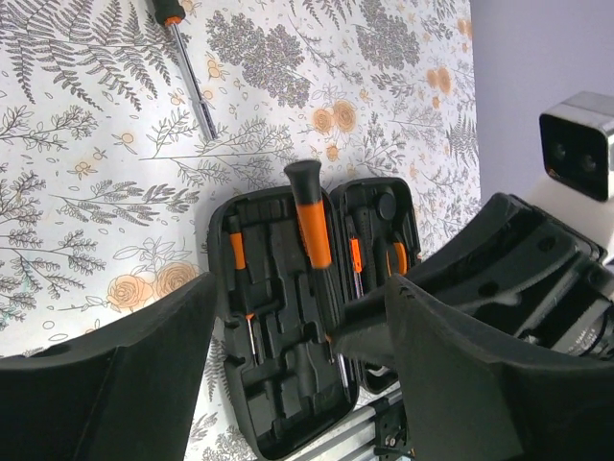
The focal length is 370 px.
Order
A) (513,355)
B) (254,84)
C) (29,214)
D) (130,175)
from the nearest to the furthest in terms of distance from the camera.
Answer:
1. (513,355)
2. (29,214)
3. (130,175)
4. (254,84)

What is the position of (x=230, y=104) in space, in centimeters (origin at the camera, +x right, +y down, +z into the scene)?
(-7.6, -12.7, 36.1)

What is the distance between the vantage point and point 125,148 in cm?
29.6

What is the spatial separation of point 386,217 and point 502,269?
311 millimetres

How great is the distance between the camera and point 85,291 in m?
0.275

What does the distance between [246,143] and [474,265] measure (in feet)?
0.838

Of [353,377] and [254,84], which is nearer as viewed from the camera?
[254,84]

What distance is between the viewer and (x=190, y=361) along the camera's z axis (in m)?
0.113

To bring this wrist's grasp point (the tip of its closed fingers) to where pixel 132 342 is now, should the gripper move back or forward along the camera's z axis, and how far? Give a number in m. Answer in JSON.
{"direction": "back", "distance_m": 0.068}

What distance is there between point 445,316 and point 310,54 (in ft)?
1.342

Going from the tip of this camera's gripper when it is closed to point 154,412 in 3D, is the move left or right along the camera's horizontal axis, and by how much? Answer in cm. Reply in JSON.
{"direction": "left", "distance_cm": 3.3}

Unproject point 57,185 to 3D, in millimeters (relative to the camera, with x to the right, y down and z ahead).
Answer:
(-181, -36, 265)

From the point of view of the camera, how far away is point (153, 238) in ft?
1.011

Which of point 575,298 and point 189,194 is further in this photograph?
point 189,194

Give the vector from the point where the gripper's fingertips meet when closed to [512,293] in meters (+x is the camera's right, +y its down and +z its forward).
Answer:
(0.097, 0.008, 0.020)

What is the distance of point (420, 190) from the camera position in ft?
1.893

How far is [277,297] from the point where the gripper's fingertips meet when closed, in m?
0.218

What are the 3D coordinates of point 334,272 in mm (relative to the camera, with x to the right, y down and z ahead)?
(12, 17, 177)

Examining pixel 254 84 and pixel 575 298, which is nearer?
pixel 575 298

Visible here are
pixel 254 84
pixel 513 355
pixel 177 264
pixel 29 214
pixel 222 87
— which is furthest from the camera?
pixel 254 84

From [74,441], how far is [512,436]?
0.073 meters

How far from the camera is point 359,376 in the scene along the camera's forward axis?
1.386 ft

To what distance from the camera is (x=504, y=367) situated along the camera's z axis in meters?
0.060

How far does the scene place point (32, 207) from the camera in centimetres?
25.5

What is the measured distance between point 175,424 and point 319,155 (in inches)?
14.56

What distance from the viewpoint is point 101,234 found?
0.928 feet

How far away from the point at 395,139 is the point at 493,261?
15.13 inches
